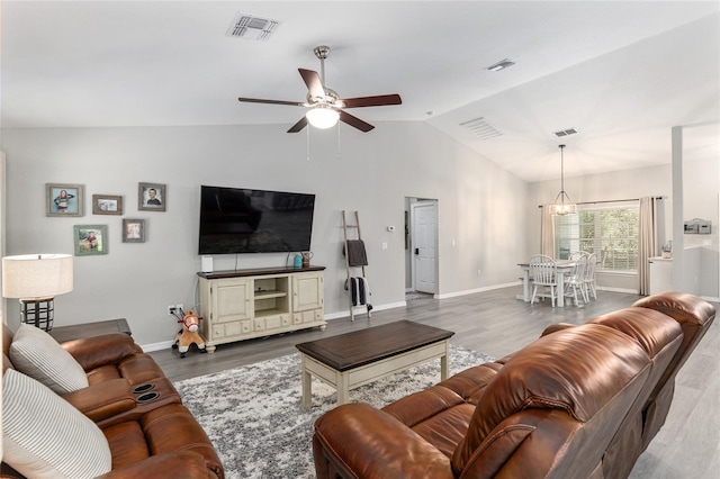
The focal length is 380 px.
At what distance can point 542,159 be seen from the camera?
790 centimetres

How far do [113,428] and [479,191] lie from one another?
24.8 ft

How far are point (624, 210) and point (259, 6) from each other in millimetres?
8523

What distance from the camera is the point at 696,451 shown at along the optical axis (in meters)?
2.29

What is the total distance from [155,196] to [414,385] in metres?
3.37

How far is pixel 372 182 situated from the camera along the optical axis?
244 inches

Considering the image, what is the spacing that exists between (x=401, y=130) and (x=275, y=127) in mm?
2309

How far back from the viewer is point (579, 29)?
3.47 metres

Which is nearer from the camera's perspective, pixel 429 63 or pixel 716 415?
pixel 716 415

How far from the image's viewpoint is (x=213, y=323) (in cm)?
426

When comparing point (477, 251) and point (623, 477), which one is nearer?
point (623, 477)

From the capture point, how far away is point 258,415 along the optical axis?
2717mm

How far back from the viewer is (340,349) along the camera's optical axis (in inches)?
109

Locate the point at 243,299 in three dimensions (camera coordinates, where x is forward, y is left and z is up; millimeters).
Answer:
(4473, 1359, -703)

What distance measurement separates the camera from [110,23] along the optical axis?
219 centimetres

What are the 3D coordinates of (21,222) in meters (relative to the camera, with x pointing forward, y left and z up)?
(3.56, 3.14, 0.16)

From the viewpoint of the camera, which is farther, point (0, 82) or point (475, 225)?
point (475, 225)

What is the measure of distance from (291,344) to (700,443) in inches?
140

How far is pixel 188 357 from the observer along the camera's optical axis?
4.07 metres

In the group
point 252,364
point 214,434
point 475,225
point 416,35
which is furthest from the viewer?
point 475,225

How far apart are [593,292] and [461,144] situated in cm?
373

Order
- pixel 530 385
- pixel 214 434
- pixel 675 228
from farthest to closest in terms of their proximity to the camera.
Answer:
pixel 675 228
pixel 214 434
pixel 530 385

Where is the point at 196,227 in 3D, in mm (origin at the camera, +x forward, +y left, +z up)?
(4531, 1936, 140)
